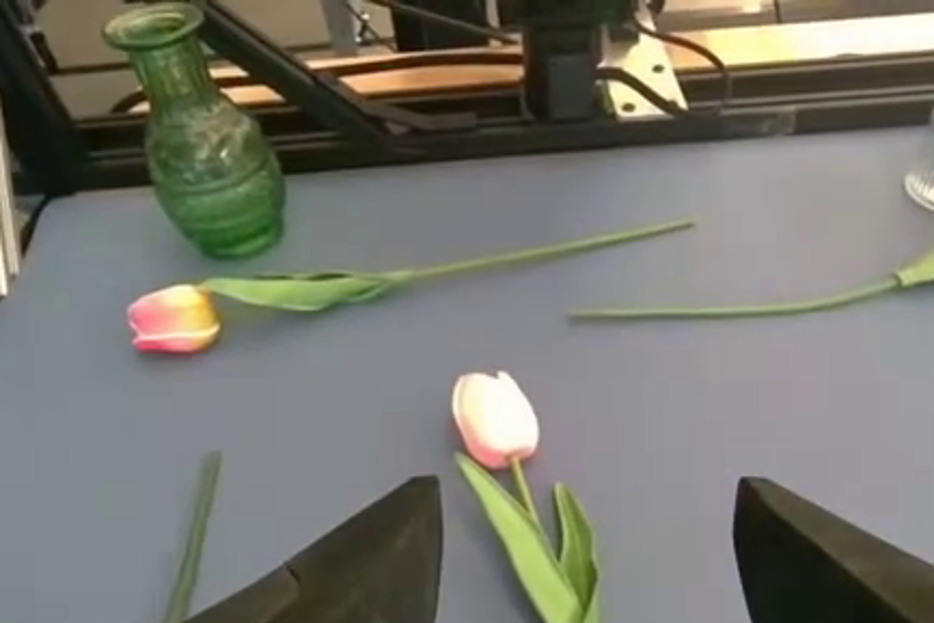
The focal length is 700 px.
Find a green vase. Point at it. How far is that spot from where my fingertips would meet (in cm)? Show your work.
Where the fingertips would meet: at (594, 509), depth ~ 10.9 cm
Green vase: at (208, 132), depth ~ 38.3 cm
Ahead = object depth - fingertip depth = 38.3 - 10.9 = 27.4 cm
Right of the fingertips ~ -18.7 cm
Down from the fingertips ~ -16.2 cm
Distance = sqrt(ahead**2 + right**2 + down**2) = sqrt(27.4**2 + (-18.7)**2 + (-16.2)**2) = 36.9 cm
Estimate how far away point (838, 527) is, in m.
0.086
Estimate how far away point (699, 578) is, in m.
0.287
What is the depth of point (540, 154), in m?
0.490
